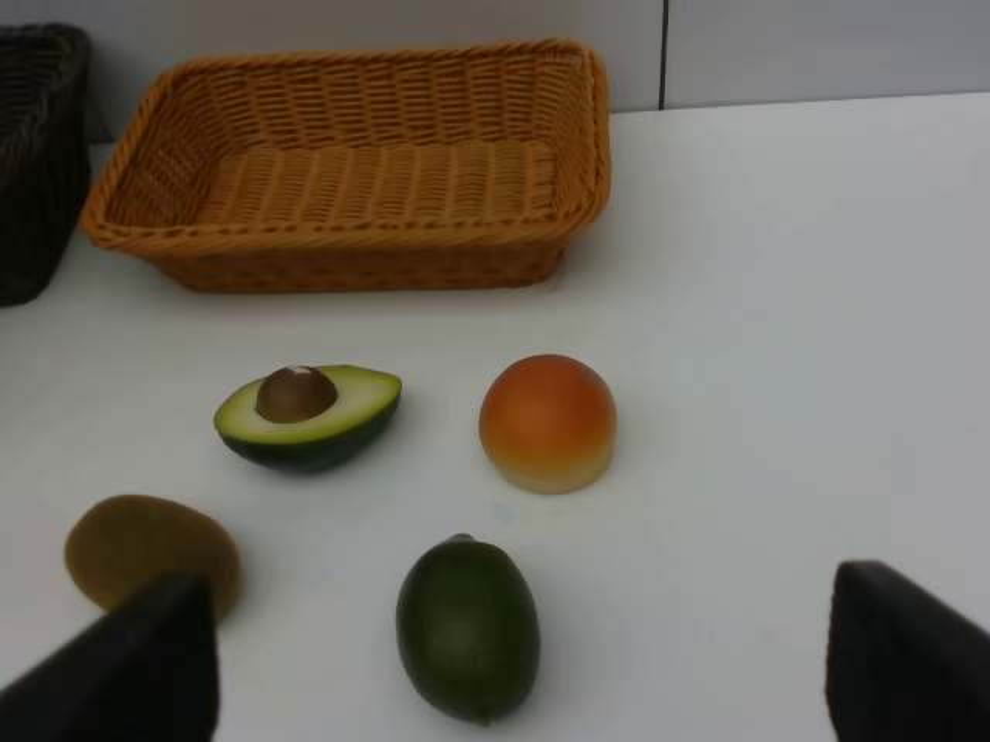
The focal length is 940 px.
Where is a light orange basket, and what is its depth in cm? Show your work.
Position in the image: (358, 255)
Edges: (94, 186), (610, 159)
Size in pixels = sqrt((610 - 94)^2 + (186 - 159)^2) = 517 px
Physical size: about 29.9 cm
Distance = focal length * physical size / size in pixels = 940 * 29.9 / 517 = 54.4 cm
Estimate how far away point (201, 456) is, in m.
0.49
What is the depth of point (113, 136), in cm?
73.1
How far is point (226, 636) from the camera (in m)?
0.42
